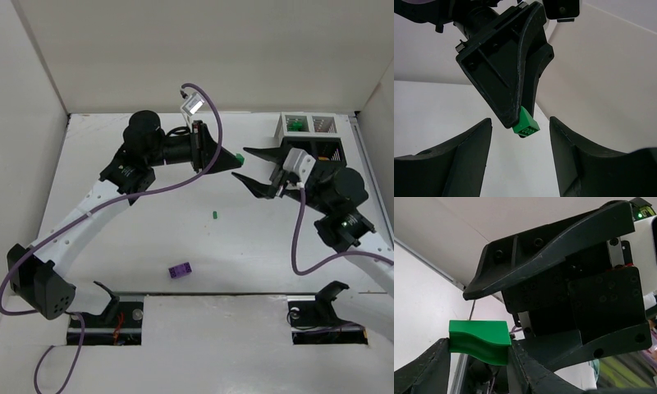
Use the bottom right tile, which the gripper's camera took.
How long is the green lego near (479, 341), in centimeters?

3.3 cm

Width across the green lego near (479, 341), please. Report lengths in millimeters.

22 mm

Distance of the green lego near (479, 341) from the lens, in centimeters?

13.6 cm

